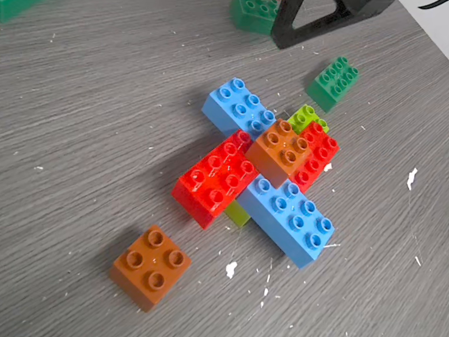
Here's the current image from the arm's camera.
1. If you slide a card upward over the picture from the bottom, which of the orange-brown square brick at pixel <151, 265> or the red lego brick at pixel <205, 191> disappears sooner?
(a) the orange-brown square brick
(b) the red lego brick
a
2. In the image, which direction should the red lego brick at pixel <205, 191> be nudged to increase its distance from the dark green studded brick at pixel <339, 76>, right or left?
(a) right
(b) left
b
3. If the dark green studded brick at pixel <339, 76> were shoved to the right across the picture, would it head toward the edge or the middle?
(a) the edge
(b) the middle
a
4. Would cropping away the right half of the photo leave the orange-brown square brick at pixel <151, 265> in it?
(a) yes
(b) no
a
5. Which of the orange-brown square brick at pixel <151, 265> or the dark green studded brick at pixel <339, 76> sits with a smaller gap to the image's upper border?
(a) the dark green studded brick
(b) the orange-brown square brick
a
